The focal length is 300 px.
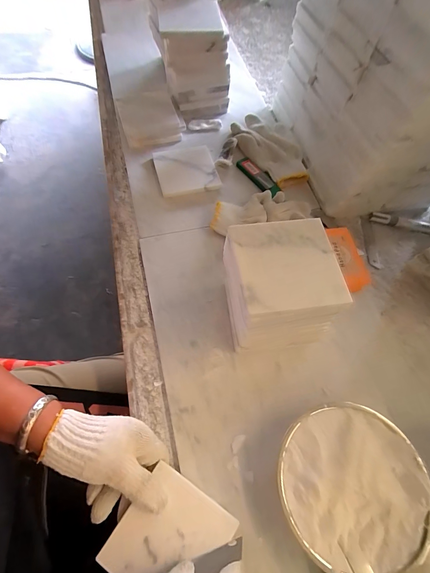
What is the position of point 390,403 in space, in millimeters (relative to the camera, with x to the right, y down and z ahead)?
(217, 148, 378)

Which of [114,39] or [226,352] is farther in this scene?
[114,39]

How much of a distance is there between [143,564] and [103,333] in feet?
3.437

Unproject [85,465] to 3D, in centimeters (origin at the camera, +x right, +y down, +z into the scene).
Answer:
(-12.0, 16.6, 26.0)

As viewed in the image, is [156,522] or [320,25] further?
[320,25]

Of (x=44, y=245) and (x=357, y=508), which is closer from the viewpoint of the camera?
(x=357, y=508)

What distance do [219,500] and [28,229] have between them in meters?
1.604

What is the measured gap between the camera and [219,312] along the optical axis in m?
0.410

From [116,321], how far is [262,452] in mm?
1027

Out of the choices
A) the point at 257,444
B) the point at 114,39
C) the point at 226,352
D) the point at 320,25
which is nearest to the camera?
the point at 257,444

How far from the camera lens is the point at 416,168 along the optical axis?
45.2 cm

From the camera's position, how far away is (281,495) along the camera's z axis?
0.934 ft

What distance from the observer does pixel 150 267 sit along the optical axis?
432mm

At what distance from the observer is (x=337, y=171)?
18.46 inches

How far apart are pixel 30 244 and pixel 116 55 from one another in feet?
3.340

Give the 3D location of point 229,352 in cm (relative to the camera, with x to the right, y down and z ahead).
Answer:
(1.7, 8.7, 38.1)

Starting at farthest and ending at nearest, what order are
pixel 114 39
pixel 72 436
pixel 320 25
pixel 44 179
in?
1. pixel 44 179
2. pixel 114 39
3. pixel 320 25
4. pixel 72 436

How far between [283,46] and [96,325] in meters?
1.125

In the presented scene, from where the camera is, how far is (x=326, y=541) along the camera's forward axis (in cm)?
27.1

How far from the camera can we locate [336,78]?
449mm

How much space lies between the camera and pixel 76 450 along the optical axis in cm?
26.2

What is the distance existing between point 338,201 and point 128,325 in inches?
14.66

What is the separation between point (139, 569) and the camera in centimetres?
26.3
